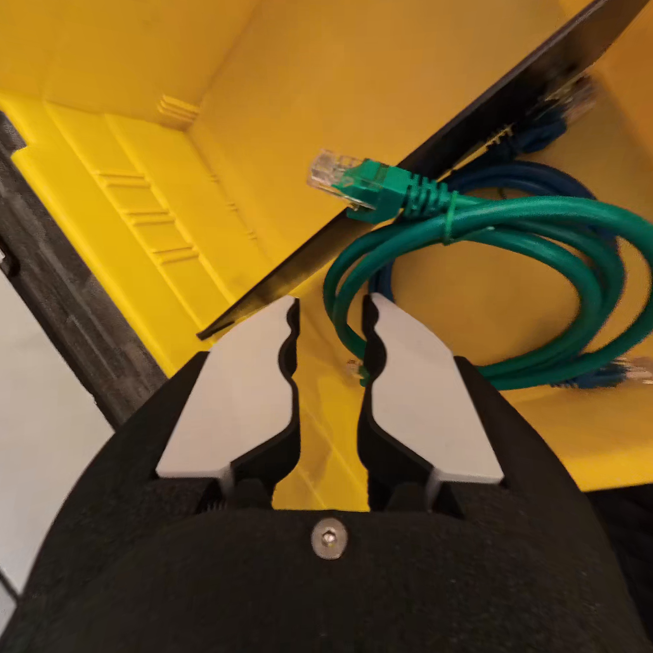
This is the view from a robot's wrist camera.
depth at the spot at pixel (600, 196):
5.2 in
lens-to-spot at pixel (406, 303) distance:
7.4 in
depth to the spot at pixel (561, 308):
6.0 in
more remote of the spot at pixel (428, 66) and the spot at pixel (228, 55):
The spot at pixel (228, 55)
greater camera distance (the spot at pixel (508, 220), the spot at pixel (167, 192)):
The spot at pixel (167, 192)
